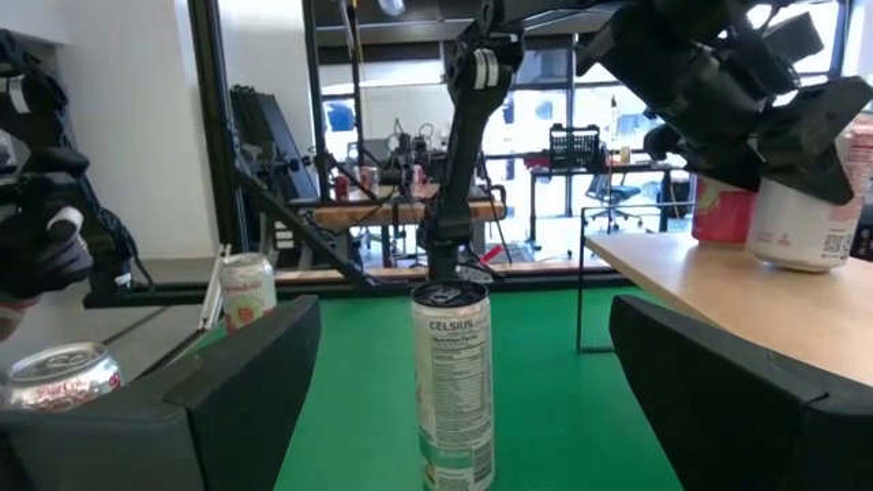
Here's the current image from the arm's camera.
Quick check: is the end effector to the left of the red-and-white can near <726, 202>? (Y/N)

Y.

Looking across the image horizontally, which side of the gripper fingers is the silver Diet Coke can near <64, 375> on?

Left.

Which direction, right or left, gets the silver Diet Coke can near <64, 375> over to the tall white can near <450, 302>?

Right.

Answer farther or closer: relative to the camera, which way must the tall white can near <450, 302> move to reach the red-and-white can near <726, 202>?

Farther.

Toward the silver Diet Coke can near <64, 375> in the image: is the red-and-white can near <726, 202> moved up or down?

Down.

